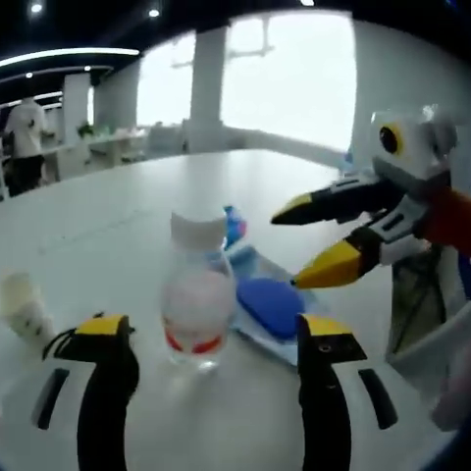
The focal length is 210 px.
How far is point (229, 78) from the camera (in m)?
2.298
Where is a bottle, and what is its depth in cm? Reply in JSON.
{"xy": [199, 285], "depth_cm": 11.9}
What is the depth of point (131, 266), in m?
0.326
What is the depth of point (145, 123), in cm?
378.1
